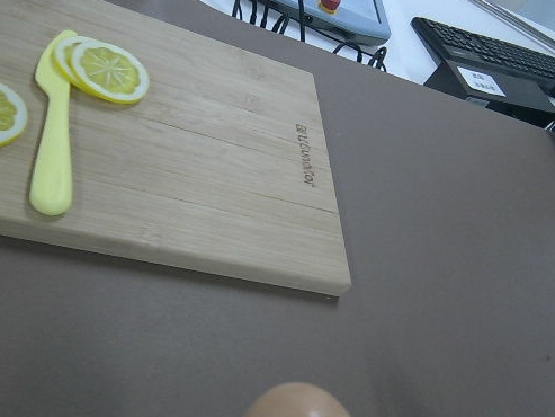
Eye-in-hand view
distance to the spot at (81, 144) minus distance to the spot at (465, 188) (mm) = -211
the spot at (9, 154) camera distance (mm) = 305
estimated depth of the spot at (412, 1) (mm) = 1112
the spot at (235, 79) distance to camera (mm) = 454
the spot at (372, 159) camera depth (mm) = 502
